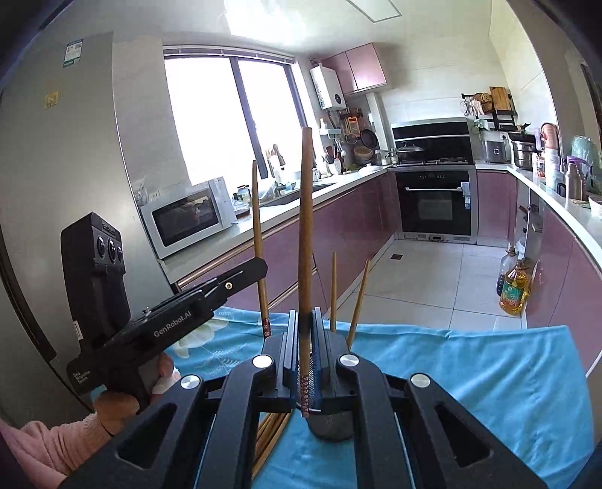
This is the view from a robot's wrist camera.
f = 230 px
> Find the distance between the point at (289, 175) and the camera. [feet] Answer in a sentence.
It's 6.0 ft away.
> What's the distance from my viewpoint to the point at (413, 238) (feet)? Answer in a sentence.
The camera is 7.5 ft from the point at (413, 238).
> So how far is the point at (399, 126) from the point at (266, 101) (feet)? Tell me briefly.
Best guess: 4.9 ft.
> is the point at (354, 160) more distant from the lens than the point at (266, 101)
Yes
> Is the point at (115, 236) nearer to the point the photo was taken from than the point at (399, 126)?
Yes
> In this picture, how far from the camera is the point at (227, 234) (feet)? Tell me briefly.
Roughly 3.2 ft from the viewpoint.
